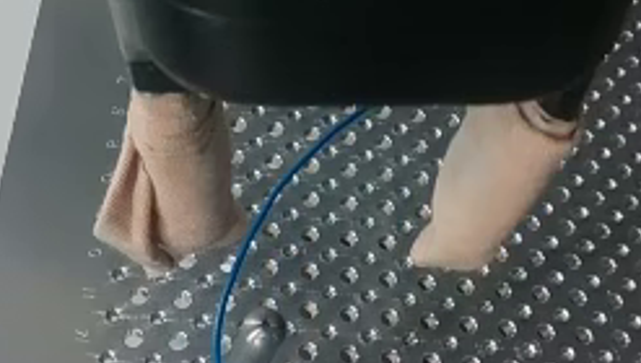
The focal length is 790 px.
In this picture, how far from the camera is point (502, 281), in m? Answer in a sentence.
Point (502, 281) is at a depth of 0.407 m.
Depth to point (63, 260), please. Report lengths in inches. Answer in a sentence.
From the lens, point (63, 260) is about 14.3 in away.
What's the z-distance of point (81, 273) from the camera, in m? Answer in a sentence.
The distance from the camera to point (81, 273) is 0.363 m.
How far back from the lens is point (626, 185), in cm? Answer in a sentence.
Point (626, 185) sits 45.2 cm from the camera.
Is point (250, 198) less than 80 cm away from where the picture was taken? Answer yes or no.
Yes
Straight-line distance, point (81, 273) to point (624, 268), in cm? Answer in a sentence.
The 3D distance between point (81, 273) and point (624, 268) comes to 27.9 cm.
